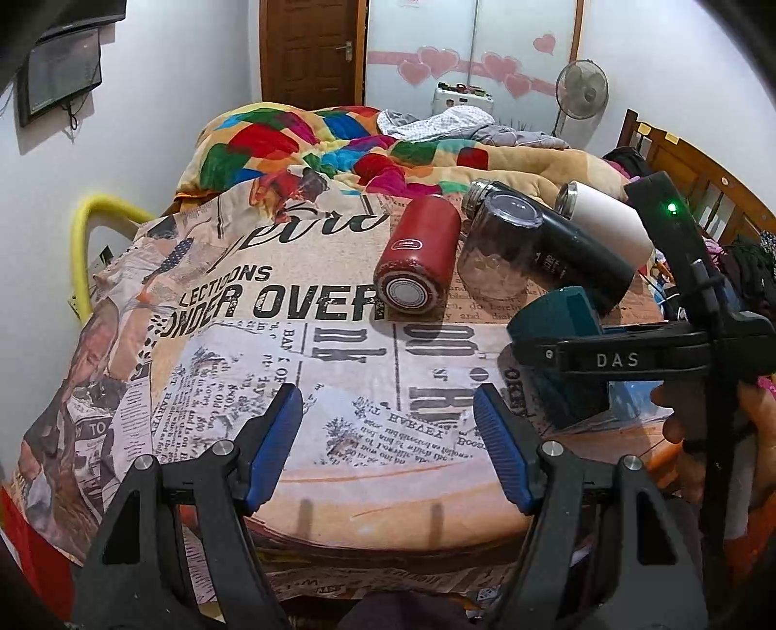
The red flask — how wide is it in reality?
2.2 inches.
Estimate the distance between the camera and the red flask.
8.4 inches.
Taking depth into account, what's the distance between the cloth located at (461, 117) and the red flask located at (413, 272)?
36.2 inches.
